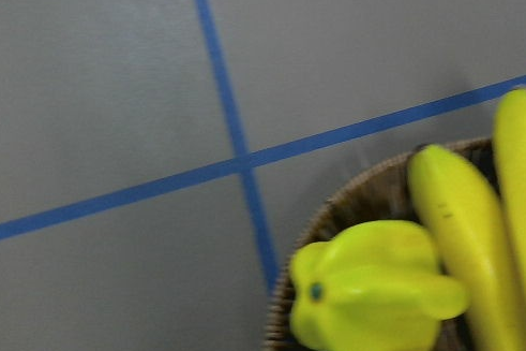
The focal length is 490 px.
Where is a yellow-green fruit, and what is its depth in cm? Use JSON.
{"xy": [455, 201], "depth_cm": 24.1}
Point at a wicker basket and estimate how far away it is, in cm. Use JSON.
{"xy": [376, 195], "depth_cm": 28.7}
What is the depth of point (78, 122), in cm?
33.6
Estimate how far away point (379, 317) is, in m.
0.215
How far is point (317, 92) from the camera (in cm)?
35.2
